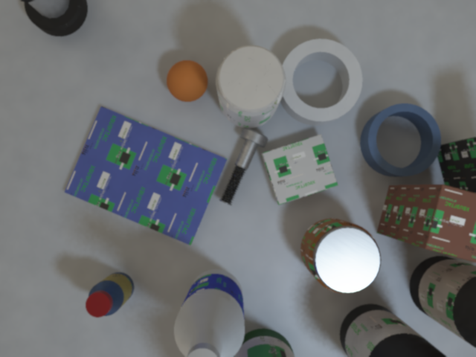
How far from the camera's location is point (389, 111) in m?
0.726

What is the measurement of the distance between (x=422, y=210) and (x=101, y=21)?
506 mm

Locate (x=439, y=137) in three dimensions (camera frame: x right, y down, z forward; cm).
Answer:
(27.0, -5.5, 72.5)

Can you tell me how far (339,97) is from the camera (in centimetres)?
77.4

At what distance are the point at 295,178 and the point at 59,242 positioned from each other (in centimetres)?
34.6

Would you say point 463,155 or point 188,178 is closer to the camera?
point 463,155

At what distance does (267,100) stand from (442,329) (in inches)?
16.70

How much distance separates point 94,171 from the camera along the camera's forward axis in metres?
0.762

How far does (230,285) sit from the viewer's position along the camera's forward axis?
0.679 meters

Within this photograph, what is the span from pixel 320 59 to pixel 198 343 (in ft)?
1.479

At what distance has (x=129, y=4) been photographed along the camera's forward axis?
0.776 metres

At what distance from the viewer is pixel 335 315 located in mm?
769

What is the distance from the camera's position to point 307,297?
2.524ft

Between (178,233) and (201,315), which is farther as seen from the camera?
(178,233)

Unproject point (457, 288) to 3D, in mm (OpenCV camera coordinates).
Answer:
(251, 126, 622)

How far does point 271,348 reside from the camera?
67.4 centimetres

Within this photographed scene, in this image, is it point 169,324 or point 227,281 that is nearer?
point 227,281
